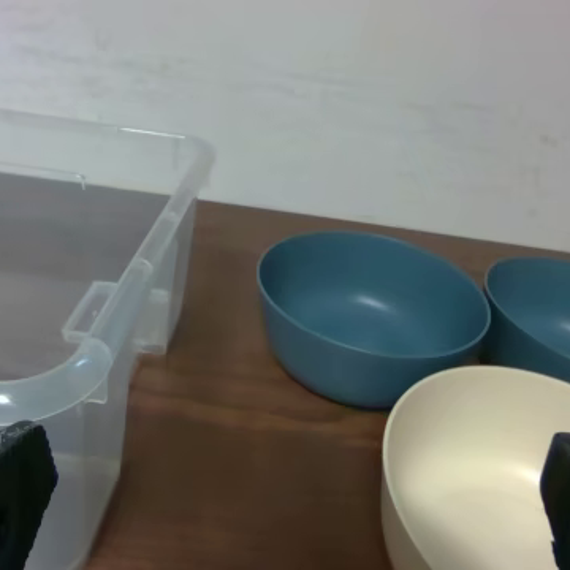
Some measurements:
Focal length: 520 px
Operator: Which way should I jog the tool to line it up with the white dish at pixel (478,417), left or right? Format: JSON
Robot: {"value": "right"}
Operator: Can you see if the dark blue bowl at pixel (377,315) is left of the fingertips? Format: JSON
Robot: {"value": false}
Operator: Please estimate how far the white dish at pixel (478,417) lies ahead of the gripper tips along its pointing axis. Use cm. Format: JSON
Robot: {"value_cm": 16.9}
